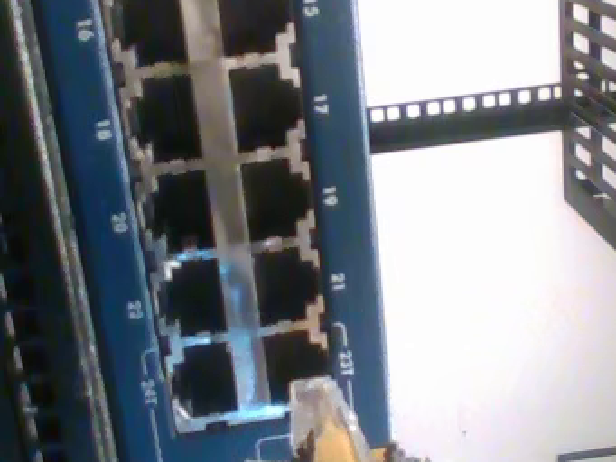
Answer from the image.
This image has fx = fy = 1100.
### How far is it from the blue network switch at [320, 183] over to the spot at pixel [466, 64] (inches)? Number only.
60.0

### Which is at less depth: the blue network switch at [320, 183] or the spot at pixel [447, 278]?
blue network switch at [320, 183]

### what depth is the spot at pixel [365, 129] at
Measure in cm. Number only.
16.3

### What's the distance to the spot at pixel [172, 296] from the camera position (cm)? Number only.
16.9

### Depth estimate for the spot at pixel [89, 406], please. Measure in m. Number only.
0.162

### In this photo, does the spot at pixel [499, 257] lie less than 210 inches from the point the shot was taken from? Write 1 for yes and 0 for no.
1

